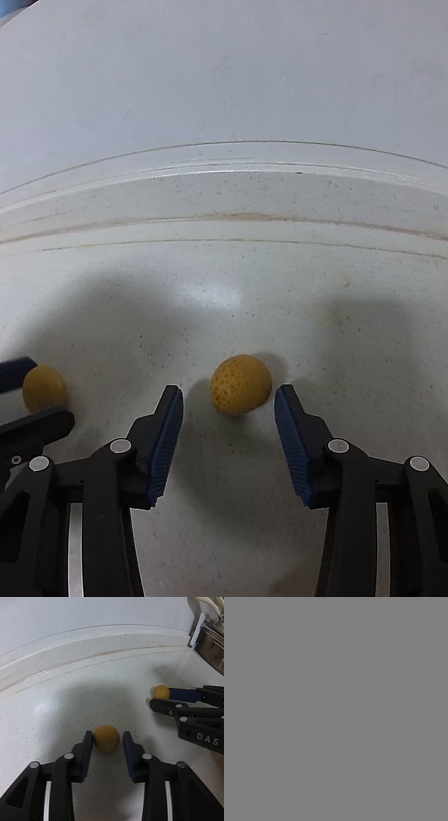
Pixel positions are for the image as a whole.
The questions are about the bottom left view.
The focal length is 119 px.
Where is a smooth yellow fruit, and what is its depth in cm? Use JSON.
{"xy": [106, 738], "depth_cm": 11.1}
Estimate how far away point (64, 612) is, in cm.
14.8
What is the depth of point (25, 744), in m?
0.12
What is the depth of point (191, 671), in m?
0.24
